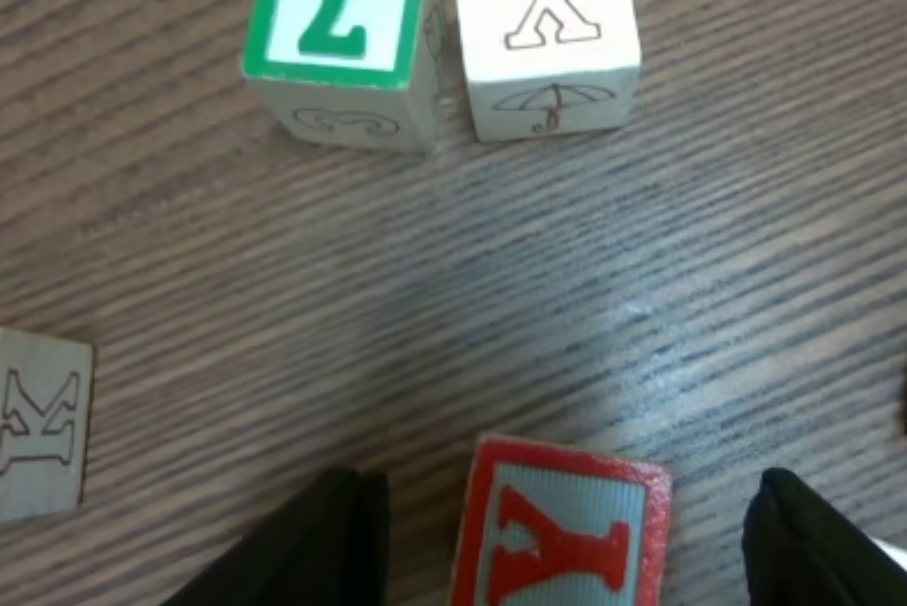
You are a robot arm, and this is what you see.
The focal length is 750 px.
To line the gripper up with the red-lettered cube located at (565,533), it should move 0.5 centimeters right and 1.2 centimeters down.
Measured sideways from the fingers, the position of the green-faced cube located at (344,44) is 3.2 centimeters left.
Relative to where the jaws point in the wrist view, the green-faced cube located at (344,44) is 4.7 centimeters up.
